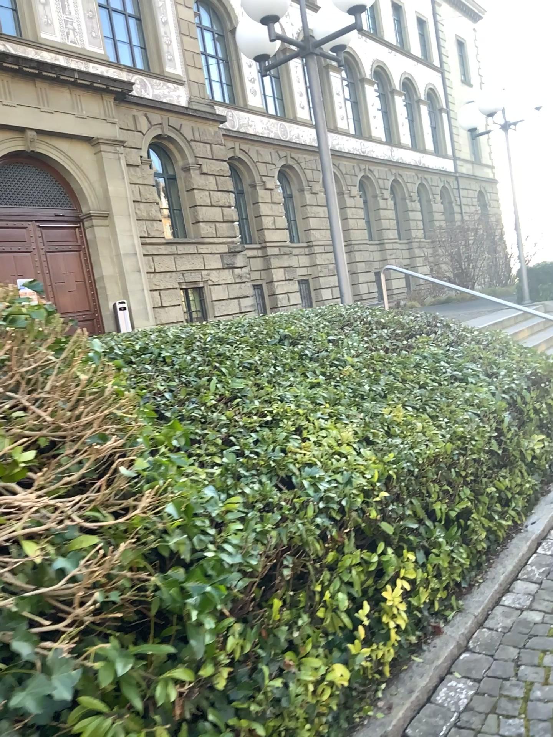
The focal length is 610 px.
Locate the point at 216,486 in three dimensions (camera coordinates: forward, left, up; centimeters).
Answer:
(216, 21, -45)

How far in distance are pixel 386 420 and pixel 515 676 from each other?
122 cm

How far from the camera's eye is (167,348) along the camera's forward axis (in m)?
3.14

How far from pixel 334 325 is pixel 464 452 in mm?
1395

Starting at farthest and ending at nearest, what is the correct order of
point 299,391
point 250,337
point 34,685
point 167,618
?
point 250,337
point 299,391
point 167,618
point 34,685

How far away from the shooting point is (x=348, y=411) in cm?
303

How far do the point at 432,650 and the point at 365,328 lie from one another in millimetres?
2338

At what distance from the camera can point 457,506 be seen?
3.03 m

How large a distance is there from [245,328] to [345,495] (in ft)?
5.59

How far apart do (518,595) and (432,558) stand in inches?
19.8

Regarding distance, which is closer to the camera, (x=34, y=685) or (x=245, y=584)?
(x=34, y=685)

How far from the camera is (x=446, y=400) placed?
3.55m

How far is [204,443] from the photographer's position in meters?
2.41

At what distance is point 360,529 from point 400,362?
1.66 m

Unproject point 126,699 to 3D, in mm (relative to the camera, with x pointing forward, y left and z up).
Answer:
(1544, 375, -858)

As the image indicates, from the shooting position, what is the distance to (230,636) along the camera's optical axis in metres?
1.83

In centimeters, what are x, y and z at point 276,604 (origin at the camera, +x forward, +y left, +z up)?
(198, 0, -79)

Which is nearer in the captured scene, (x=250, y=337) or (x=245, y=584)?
(x=245, y=584)

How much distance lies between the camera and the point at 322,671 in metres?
2.04

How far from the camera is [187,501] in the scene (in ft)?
5.83

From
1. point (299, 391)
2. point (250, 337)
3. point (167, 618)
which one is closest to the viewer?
point (167, 618)

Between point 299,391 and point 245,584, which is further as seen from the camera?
point 299,391

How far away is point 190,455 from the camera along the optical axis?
2.40m
